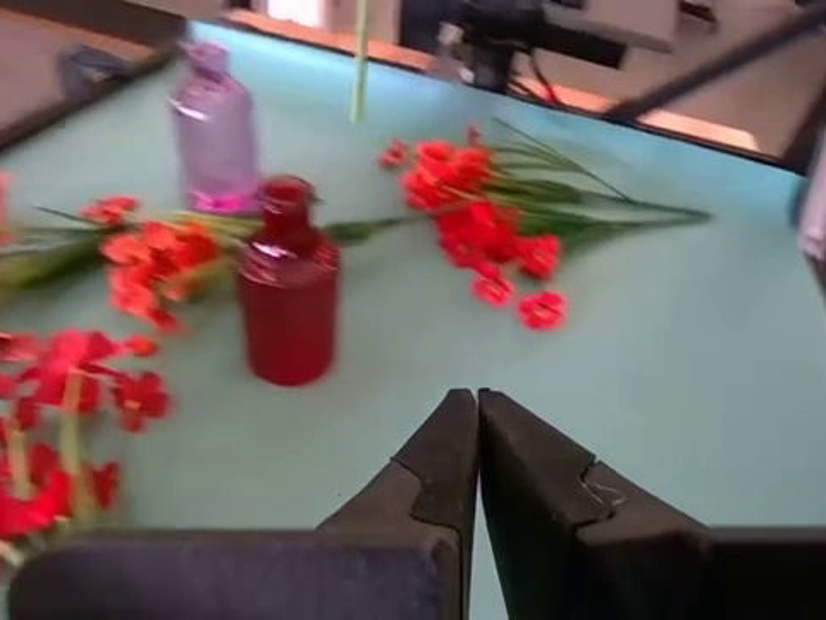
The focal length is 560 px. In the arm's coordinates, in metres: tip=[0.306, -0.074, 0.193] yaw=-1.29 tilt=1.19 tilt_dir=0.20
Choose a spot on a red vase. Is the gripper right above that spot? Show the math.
Red vase: at (288, 267)
Where the gripper would land: below the image
Error right in the image: about -0.067 m
Error up in the image: about 0.168 m
Image right, in the arm's axes = (cos(yaw), sin(yaw)) = (cos(-1.29), sin(-1.29)) = (0.277, -0.961)
Image up, in the arm's axes = (-sin(yaw), cos(yaw)) = (0.961, 0.277)
Move = error right * image right + error up * image up = -0.067 * (0.277, -0.961) + 0.168 * (0.961, 0.277) = (0.143, 0.111) m
New position = tip + move = (0.306, -0.074) + (0.143, 0.111) = (0.449, 0.037) m
Distance to move = sqrt(0.143^2 + 0.111^2) = 0.181 m
Lined up (within 0.02 m)? 0.181 >= 0.02, so no
